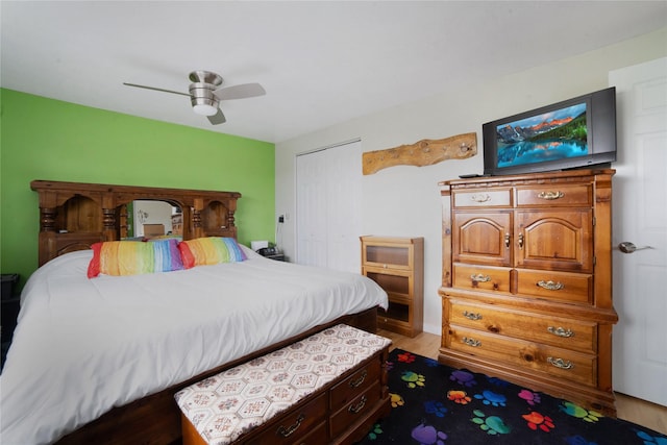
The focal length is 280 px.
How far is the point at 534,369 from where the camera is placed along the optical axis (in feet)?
6.20

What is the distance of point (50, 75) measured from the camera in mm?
2355

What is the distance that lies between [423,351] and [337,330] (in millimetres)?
1137

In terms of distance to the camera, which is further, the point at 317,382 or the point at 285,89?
the point at 285,89

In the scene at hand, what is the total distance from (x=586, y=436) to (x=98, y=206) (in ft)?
14.3

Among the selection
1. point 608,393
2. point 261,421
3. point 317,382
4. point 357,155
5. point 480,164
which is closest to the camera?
point 261,421

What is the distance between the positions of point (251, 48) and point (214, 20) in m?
0.32

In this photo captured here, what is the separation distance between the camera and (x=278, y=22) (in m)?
1.75

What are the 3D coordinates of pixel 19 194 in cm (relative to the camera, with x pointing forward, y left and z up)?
(267, 298, 27)

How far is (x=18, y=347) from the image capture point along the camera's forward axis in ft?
3.66

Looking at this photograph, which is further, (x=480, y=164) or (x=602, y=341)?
(x=480, y=164)

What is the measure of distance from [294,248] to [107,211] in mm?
2354

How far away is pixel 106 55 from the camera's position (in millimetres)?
2072

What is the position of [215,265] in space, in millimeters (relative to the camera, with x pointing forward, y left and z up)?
(2916, 1228, -443)

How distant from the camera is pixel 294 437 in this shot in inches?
47.3

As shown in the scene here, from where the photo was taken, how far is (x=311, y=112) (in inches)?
129

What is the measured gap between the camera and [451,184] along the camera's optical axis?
2.23 metres

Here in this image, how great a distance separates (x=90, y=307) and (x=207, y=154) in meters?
2.73

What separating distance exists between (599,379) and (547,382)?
0.88 ft

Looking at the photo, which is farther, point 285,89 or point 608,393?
point 285,89

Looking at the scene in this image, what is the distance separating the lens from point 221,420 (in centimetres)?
103

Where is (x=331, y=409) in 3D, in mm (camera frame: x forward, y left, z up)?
(1354, 8, -899)

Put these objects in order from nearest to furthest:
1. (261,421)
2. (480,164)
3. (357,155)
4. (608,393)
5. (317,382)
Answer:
(261,421) → (317,382) → (608,393) → (480,164) → (357,155)
